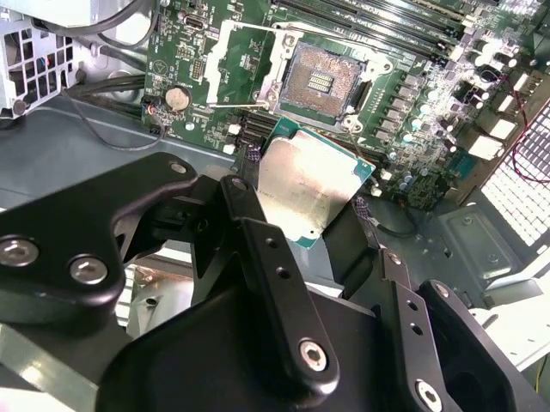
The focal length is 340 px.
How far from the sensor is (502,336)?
242 mm

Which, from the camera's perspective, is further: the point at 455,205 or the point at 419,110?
the point at 455,205

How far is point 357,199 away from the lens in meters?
0.157

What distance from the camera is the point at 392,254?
0.127 m

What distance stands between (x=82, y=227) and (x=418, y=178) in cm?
32.7

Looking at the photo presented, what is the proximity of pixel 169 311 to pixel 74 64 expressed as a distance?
29.2cm

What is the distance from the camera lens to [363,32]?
0.262 metres

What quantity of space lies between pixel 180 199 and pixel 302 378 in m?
0.063

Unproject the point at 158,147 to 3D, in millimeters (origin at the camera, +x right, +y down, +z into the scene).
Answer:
(-104, -51, 307)

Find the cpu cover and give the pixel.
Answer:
[223,56]

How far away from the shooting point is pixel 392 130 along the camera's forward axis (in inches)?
12.15

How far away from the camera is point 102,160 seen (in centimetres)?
26.8

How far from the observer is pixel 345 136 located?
0.315 metres

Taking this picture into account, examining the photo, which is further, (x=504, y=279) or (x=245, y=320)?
(x=504, y=279)

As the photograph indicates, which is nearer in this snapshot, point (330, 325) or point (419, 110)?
point (330, 325)

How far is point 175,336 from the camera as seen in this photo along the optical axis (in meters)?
0.063

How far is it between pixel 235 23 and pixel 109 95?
0.141 meters

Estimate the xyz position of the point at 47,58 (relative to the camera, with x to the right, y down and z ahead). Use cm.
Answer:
(-17.0, -10.9, 25.2)
